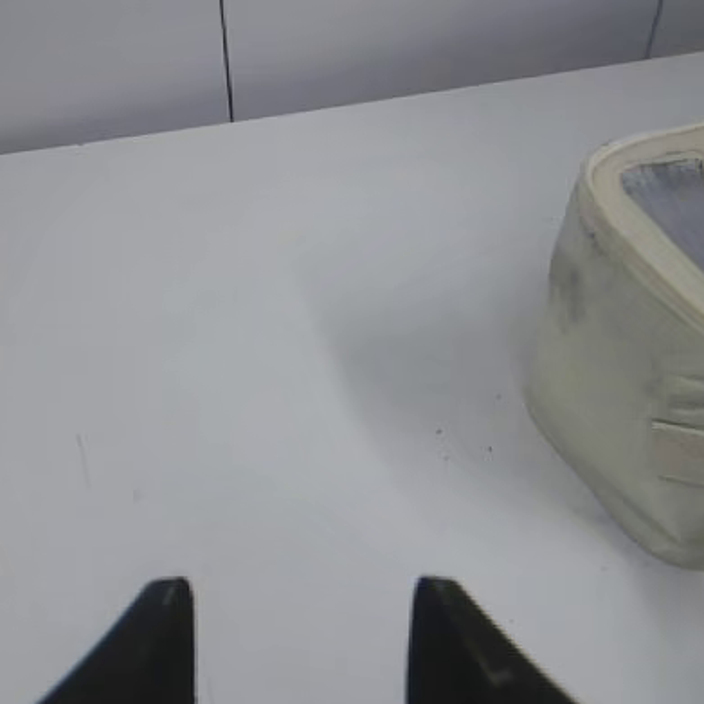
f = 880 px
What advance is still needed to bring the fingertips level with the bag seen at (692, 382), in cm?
About 22.6 centimetres along the axis.
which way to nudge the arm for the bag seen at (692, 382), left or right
The answer is right.
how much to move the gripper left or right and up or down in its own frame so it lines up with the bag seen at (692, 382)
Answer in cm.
It's 15.6 centimetres right and 4.0 centimetres down.
